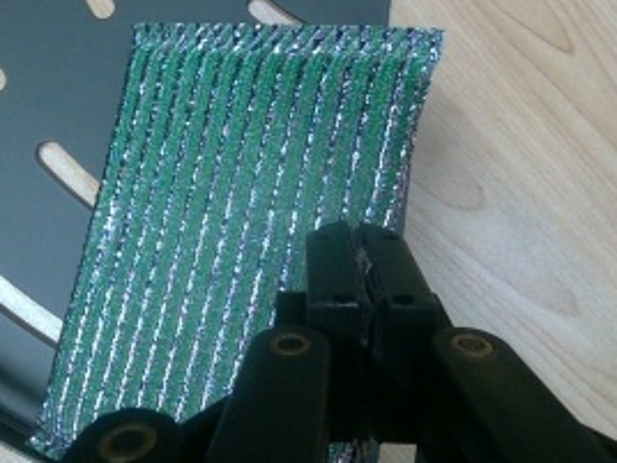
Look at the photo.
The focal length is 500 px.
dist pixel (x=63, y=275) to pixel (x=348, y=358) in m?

0.109 metres

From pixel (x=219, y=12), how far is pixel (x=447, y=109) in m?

0.082 metres

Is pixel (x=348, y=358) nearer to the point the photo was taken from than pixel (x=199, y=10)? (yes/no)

yes

